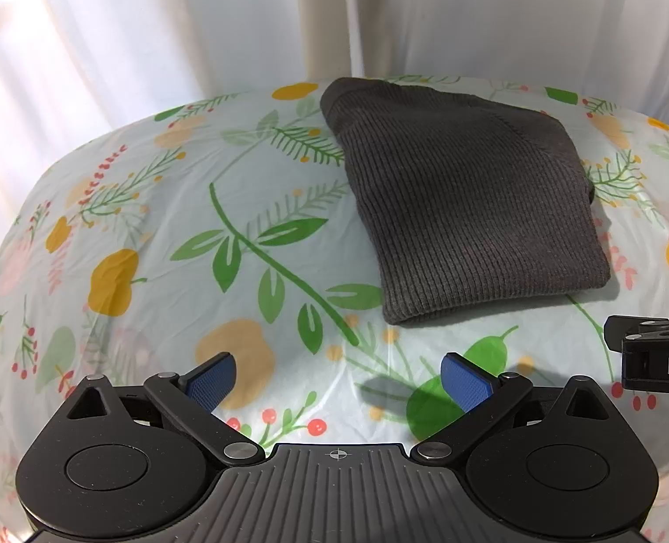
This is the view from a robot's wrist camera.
Prompt: Along the viewing direction, how far away is the spot at 282,373?
[1] 4.6 in
[2] 8.4 in
Response: 2

Prompt: Tell me how much more distant the spot at 245,66 is than the spot at 235,416.
[1] 2.0 in
[2] 4.0 in
[3] 8.2 in
[4] 1.0 in
Response: 3

Prompt: What's the depth to the spot at 591,357?
[1] 4.1 in
[2] 21.6 in
[3] 7.1 in
[4] 12.4 in
Response: 3

Prompt: What's nearer the camera in this picture, the spot at 84,243 or the spot at 399,431?
[1] the spot at 84,243
[2] the spot at 399,431
Response: 2

Prompt: How far is the spot at 591,357 from the spot at 468,218?
[1] 10.7 in
[2] 5.6 in
Response: 2

Prompt: I want to know how far the spot at 468,218 is from the camera.
[1] 8.3 in
[2] 14.5 in
Response: 1

